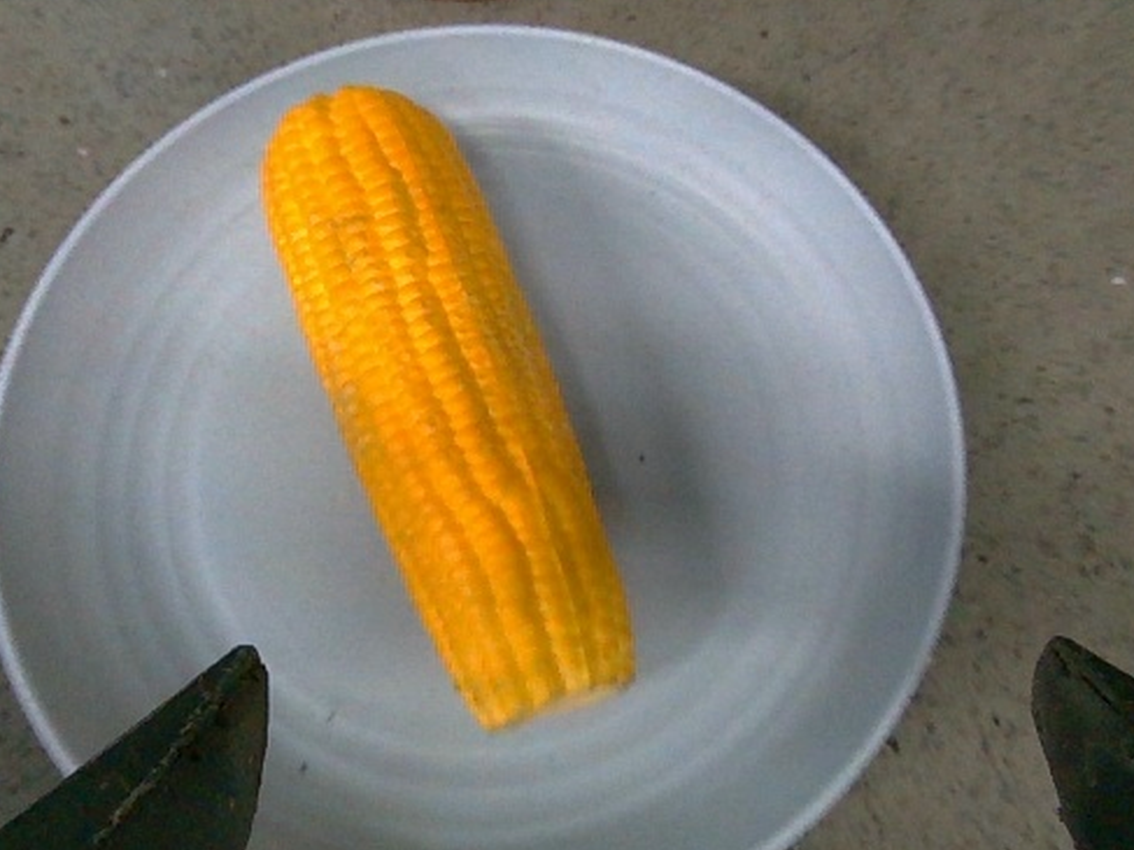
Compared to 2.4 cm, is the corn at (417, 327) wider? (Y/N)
Y
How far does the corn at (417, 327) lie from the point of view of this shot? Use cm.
19.4 cm
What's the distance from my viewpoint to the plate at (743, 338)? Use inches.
9.5 in
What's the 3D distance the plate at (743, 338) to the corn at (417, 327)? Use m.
0.090 m
